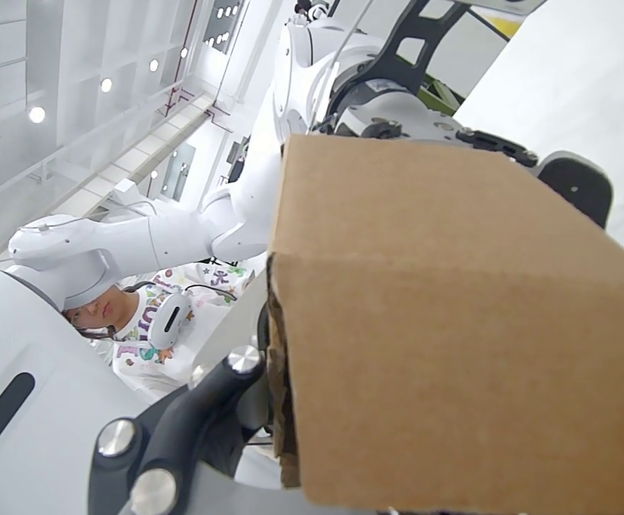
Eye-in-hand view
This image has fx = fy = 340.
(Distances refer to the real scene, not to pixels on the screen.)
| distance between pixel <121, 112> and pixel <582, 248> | 647 centimetres |
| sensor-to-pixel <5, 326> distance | 32 centimetres |
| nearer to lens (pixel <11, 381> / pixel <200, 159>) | Pixel <11, 381> |
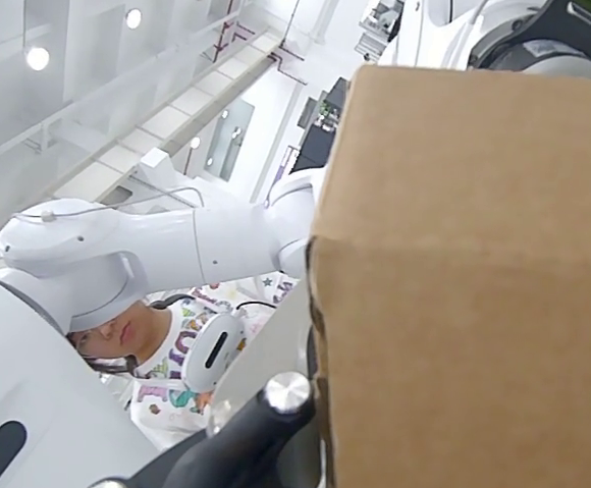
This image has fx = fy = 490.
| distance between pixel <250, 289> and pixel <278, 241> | 51 centimetres |
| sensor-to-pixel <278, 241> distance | 53 centimetres |
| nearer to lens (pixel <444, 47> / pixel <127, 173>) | Pixel <444, 47> |
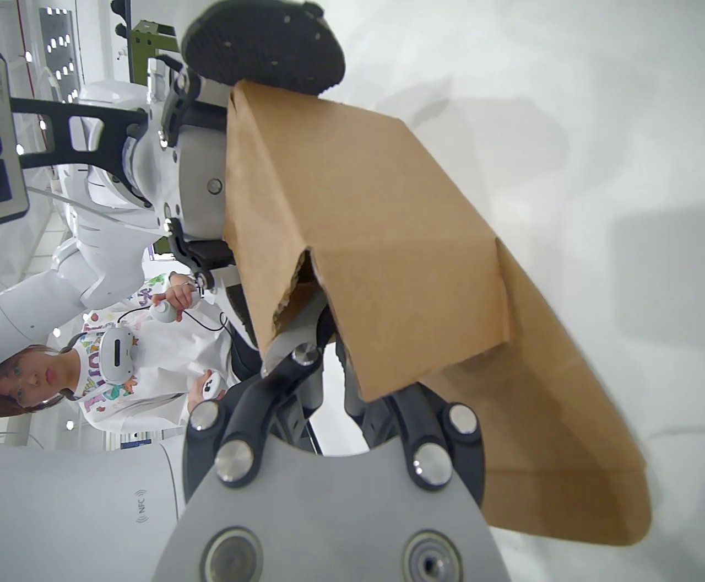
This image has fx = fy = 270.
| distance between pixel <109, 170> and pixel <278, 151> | 16 centimetres |
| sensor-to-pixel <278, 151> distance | 8 centimetres |
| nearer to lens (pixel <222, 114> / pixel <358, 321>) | Pixel <358, 321> |
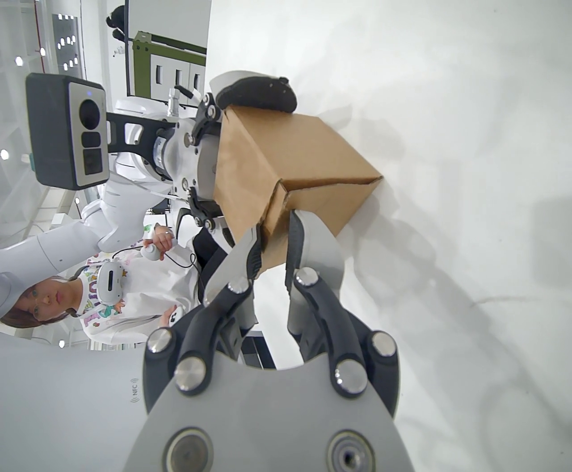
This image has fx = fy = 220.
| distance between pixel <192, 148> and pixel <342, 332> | 17 centimetres |
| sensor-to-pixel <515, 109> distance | 8 centimetres |
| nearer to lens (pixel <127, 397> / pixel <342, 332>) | Pixel <342, 332> |
